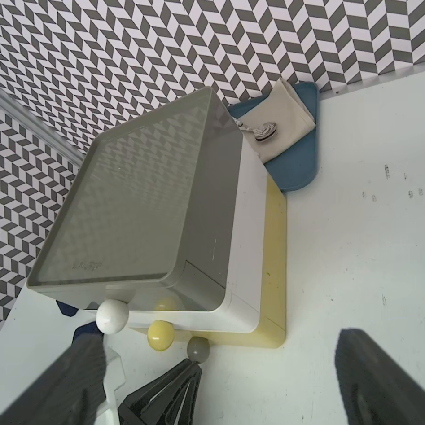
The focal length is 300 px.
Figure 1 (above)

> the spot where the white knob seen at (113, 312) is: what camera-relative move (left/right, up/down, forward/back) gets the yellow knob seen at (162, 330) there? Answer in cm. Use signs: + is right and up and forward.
-3.6, 3.8, -4.6
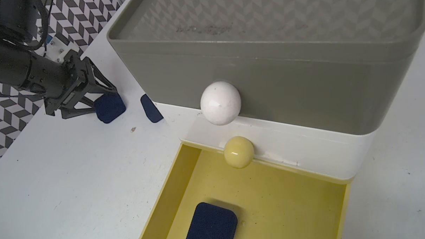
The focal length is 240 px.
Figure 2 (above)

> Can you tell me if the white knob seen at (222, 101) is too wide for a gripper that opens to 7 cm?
No
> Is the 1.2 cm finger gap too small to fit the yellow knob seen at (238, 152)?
Yes
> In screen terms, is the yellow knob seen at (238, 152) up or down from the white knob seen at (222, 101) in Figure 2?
down
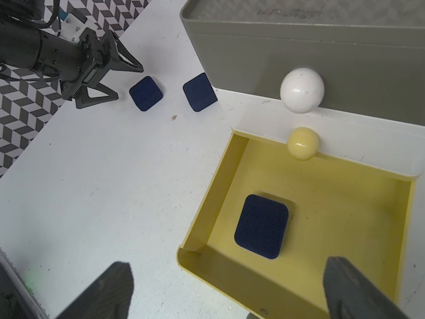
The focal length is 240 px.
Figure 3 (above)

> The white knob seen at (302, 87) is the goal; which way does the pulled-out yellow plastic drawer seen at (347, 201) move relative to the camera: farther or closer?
closer
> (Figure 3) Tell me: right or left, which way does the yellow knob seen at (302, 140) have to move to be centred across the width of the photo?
left
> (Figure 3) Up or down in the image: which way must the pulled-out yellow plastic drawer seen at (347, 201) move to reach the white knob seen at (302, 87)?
up
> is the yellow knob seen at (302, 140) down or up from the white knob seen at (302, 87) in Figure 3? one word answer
down
